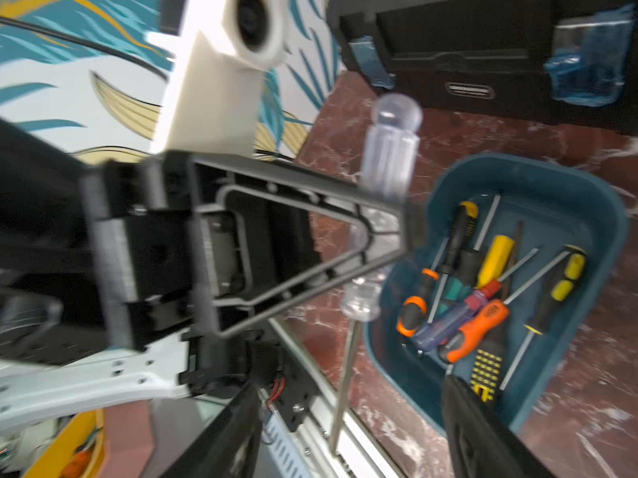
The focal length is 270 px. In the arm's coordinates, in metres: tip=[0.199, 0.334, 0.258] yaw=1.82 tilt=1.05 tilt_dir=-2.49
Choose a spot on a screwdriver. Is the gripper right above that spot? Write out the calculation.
Screwdriver: at (494, 313)
Going straight down, the gripper lands at: (482, 386)
Gap right in the picture ≈ 0.024 m
Gap up in the picture ≈ 0.059 m
Picture right, in the arm's axes = (cos(yaw), sin(yaw)) = (cos(1.82), sin(1.82)) = (-0.247, 0.969)
Picture up, in the arm's axes = (-sin(yaw), cos(yaw)) = (-0.969, -0.247)
Move = gap right * picture right + gap up * picture up = 0.024 * (-0.247, 0.969) + 0.059 * (-0.969, -0.247) = (-0.063, 0.009) m
Goal = tip + move = (0.199, 0.334) + (-0.063, 0.009) = (0.136, 0.343) m
Length of the move = sqrt((-0.063)^2 + 0.009^2) = 0.064 m
Lined up (within 0.02 m)? 0.064 >= 0.02, so no
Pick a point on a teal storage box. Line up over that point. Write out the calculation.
Teal storage box: at (569, 207)
Going straight down, the gripper lands at: (482, 386)
Gap right in the picture ≈ 0.109 m
Gap up in the picture ≈ 0.149 m
Picture right, in the arm's axes = (cos(yaw), sin(yaw)) = (cos(1.82), sin(1.82)) = (-0.247, 0.969)
Picture up, in the arm's axes = (-sin(yaw), cos(yaw)) = (-0.969, -0.247)
Move = gap right * picture right + gap up * picture up = 0.109 * (-0.247, 0.969) + 0.149 * (-0.969, -0.247) = (-0.171, 0.069) m
Goal = tip + move = (0.199, 0.334) + (-0.171, 0.069) = (0.028, 0.403) m
Length of the move = sqrt((-0.171)^2 + 0.069^2) = 0.184 m
Already lined up (within 0.02 m)? 0.184 >= 0.02, so no
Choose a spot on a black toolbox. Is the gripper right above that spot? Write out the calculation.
Black toolbox: at (443, 44)
Going straight down, the gripper lands at: (482, 386)
Gap right in the picture ≈ 0.042 m (measured parallel to the ground, though from here the point appears left of the landing spot)
Gap up in the picture ≈ 0.308 m
Picture right, in the arm's axes = (cos(yaw), sin(yaw)) = (cos(1.82), sin(1.82)) = (-0.247, 0.969)
Picture up, in the arm's axes = (-sin(yaw), cos(yaw)) = (-0.969, -0.247)
Move = gap right * picture right + gap up * picture up = 0.042 * (-0.247, 0.969) + 0.308 * (-0.969, -0.247) = (-0.309, -0.035) m
Goal = tip + move = (0.199, 0.334) + (-0.309, -0.035) = (-0.110, 0.299) m
Length of the move = sqrt((-0.309)^2 + (-0.035)^2) = 0.311 m
Lined up (within 0.02 m)? 0.311 >= 0.02, so no
